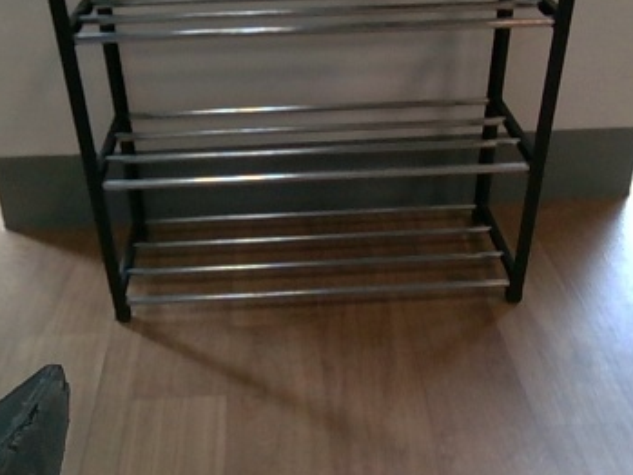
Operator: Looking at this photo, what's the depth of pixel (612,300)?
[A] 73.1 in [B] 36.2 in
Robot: [B]
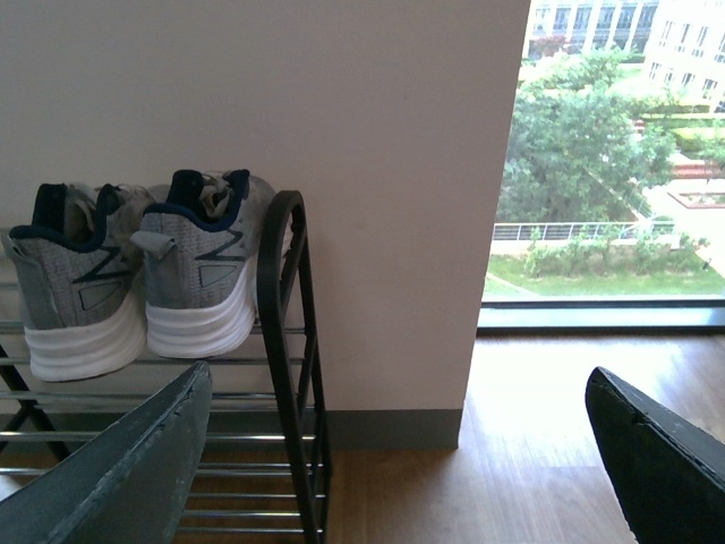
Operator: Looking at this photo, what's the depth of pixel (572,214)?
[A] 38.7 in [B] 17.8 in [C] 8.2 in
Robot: [A]
